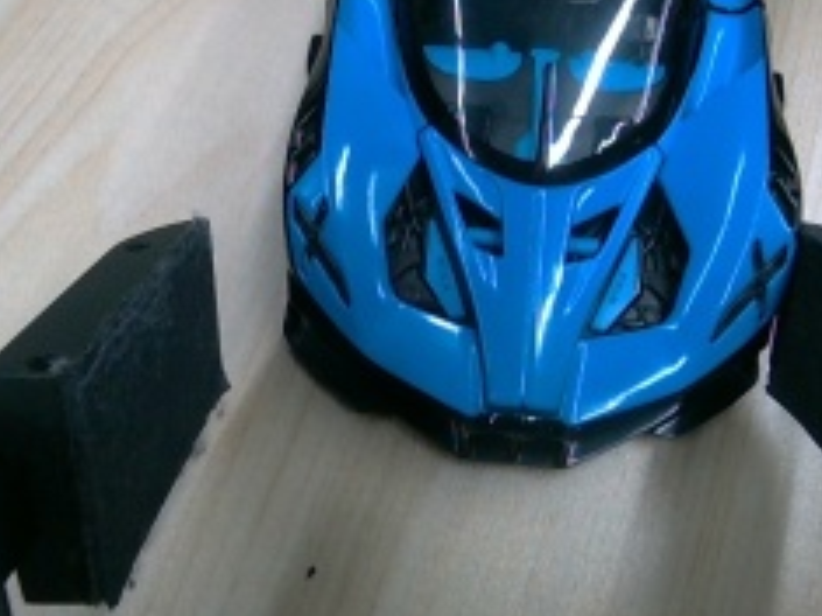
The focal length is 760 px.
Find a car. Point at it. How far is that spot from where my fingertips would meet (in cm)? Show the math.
Where the fingertips would meet: at (495, 264), depth ~ 11.4 cm
Car: at (547, 180), depth ~ 10.0 cm
Forward = object depth - fingertip depth = 10.0 - 11.4 = -1.4 cm
Right of the fingertips ~ 0.6 cm
Down from the fingertips ~ -1.2 cm
Total distance = sqrt(forward**2 + right**2 + down**2) = sqrt((-1.4)**2 + 0.6**2 + (-1.2)**2) = 1.9 cm
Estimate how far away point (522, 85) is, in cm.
10.4
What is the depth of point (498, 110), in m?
0.103
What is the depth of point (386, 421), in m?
0.108
